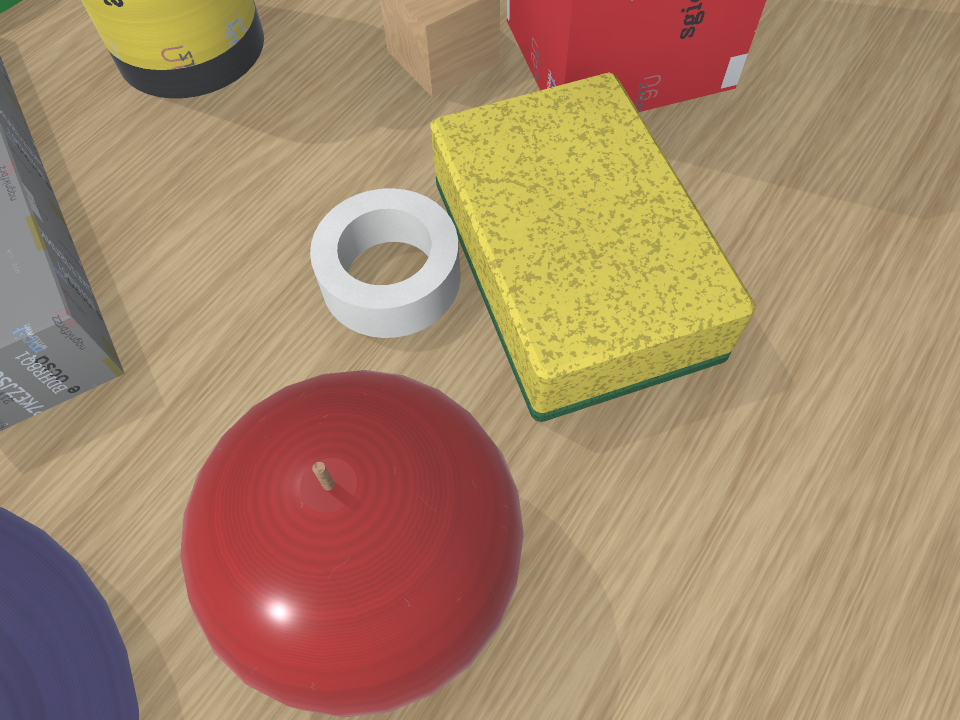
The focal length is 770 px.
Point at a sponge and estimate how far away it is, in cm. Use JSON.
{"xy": [585, 246], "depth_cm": 24.2}
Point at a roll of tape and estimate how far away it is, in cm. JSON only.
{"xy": [371, 229], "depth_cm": 27.7}
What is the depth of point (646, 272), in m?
0.236
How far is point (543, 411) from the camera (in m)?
0.242
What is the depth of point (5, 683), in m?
0.211
